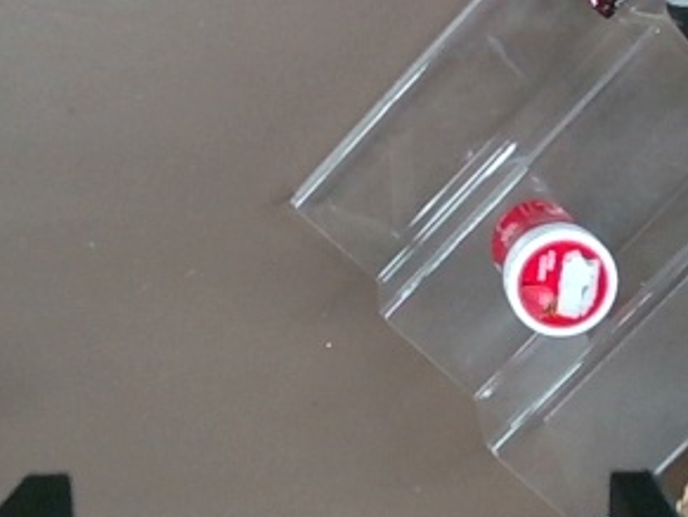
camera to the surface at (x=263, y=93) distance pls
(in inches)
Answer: Maybe 23.7 in.
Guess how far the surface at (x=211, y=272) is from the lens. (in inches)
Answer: Looks like 25.0 in.
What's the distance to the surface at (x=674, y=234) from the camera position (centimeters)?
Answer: Approximately 59.7 cm.
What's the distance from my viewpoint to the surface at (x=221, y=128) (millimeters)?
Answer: 610 mm or so.
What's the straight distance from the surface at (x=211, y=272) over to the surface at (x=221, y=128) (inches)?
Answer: 3.8 in or so.
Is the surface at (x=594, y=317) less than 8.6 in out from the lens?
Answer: no
